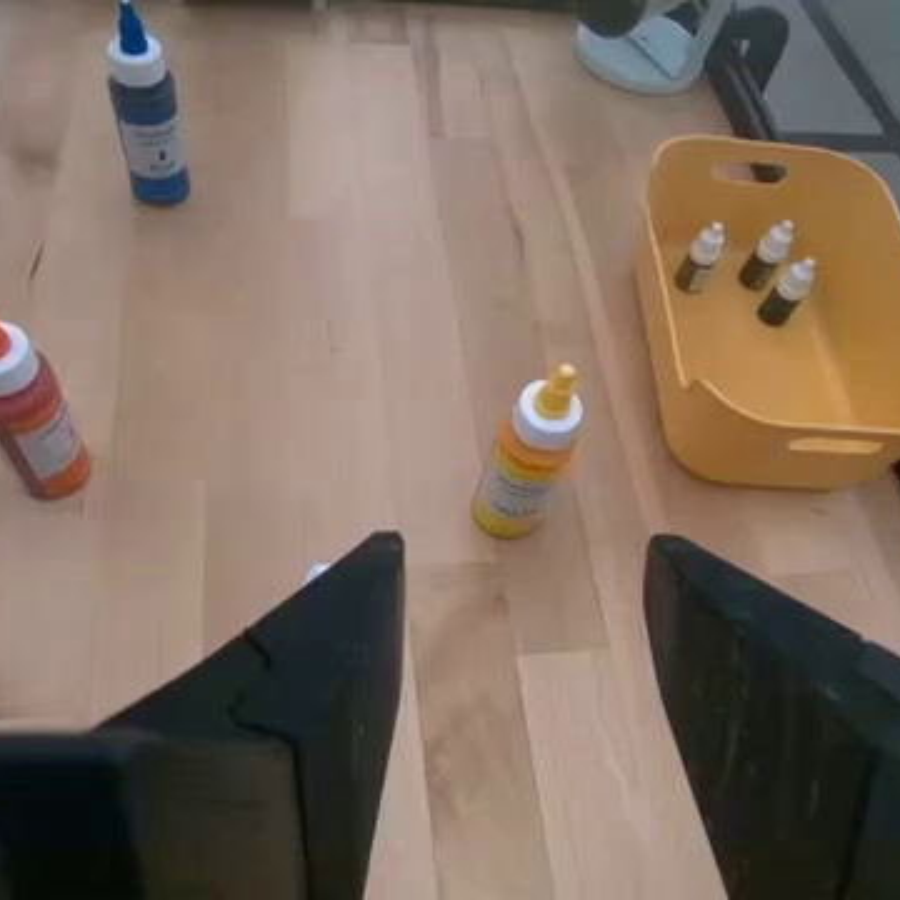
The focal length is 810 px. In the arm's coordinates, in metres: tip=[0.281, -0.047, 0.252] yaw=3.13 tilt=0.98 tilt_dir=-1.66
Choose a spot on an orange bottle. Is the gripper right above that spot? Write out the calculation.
Orange bottle: at (8, 378)
Going straight down, the gripper lands at: (390, 868)
Error right in the picture ≈ -0.163 m
Error up in the picture ≈ 0.153 m
Picture right, in the arm's axes = (cos(yaw), sin(yaw)) = (cos(3.13), sin(3.13)) = (-1.000, 0.012)
Picture up, in the arm's axes = (-sin(yaw), cos(yaw)) = (-0.012, -1.000)
Move = error right × picture right + error up × picture up = -0.163 × (-1.000, 0.012) + 0.153 × (-0.012, -1.000) = (0.161, -0.155) m
Target = tip + move = (0.281, -0.047) + (0.161, -0.155) = (0.442, -0.202) m
Distance to move = √(0.161² + (-0.155)²) = 0.223 m
Lined up (within 0.02 m)? 0.223 ≥ 0.02, so no
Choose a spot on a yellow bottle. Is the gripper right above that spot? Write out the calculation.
Yellow bottle: at (536, 441)
Going straight down, the gripper lands at: (390, 868)
Error right in the picture ≈ 0.047 m
Error up in the picture ≈ 0.148 m
Picture right, in the arm's axes = (cos(yaw), sin(yaw)) = (cos(3.13), sin(3.13)) = (-1.000, 0.012)
Picture up, in the arm's axes = (-sin(yaw), cos(yaw)) = (-0.012, -1.000)
Move = error right × picture right + error up × picture up = 0.047 × (-1.000, 0.012) + 0.148 × (-0.012, -1.000) = (-0.049, -0.147) m
Target = tip + move = (0.281, -0.047) + (-0.049, -0.147) = (0.232, -0.194) m
Distance to move = √((-0.049)² + (-0.147)²) = 0.155 m
Lined up (within 0.02 m)? 0.155 ≥ 0.02, so no
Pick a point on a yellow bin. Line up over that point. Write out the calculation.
Yellow bin: at (803, 401)
Going straight down, the gripper lands at: (390, 868)
Error right in the picture ≈ 0.231 m
Error up in the picture ≈ 0.250 m
Picture right, in the arm's axes = (cos(yaw), sin(yaw)) = (cos(3.13), sin(3.13)) = (-1.000, 0.012)
Picture up, in the arm's axes = (-sin(yaw), cos(yaw)) = (-0.012, -1.000)
Move = error right × picture right + error up × picture up = 0.231 × (-1.000, 0.012) + 0.250 × (-0.012, -1.000) = (-0.234, -0.247) m
Target = tip + move = (0.281, -0.047) + (-0.234, -0.247) = (0.047, -0.294) m
Distance to move = √((-0.234)² + (-0.247)²) = 0.340 m
Lined up before moving (within 0.02 m)? 0.340 ≥ 0.02, so no
